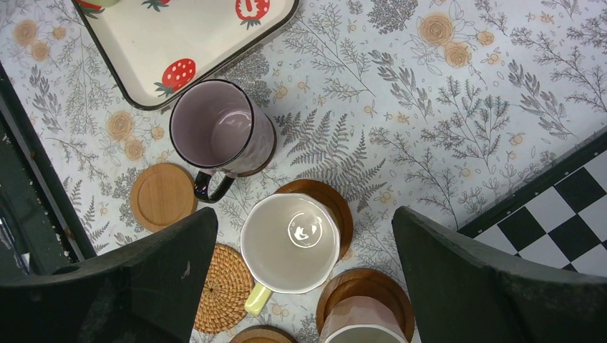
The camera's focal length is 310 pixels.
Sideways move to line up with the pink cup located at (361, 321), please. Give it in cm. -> right by 4.5 cm
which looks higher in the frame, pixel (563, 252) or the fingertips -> the fingertips
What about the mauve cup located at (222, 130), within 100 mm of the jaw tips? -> no
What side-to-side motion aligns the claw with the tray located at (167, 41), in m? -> left by 0.187 m
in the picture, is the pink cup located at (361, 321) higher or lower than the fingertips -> lower
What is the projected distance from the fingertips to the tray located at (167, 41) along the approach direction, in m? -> 0.324 m
